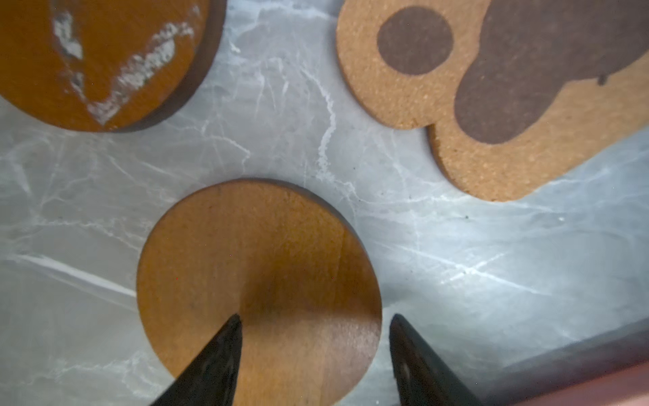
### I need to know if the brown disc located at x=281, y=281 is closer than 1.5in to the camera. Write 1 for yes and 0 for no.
0

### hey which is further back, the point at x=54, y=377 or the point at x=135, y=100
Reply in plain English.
That's the point at x=54, y=377.

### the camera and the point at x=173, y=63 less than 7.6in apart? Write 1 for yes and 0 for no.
1

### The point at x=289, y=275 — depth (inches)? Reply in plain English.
The depth is 3.7in.

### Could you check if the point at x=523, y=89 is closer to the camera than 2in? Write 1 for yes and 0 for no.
0

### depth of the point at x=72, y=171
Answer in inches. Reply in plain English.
I'd estimate 4.1in.

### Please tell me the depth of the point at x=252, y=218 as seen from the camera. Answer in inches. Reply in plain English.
Approximately 3.6in.

